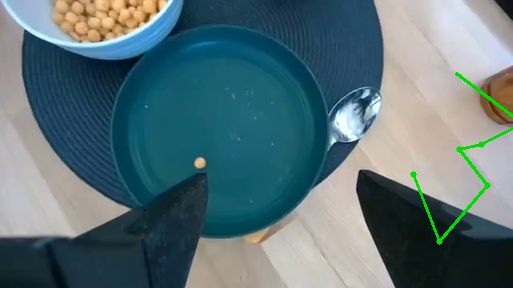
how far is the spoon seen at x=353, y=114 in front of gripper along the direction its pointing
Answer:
15.5 centimeters or so.
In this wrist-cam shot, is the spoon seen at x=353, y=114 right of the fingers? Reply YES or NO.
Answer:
YES
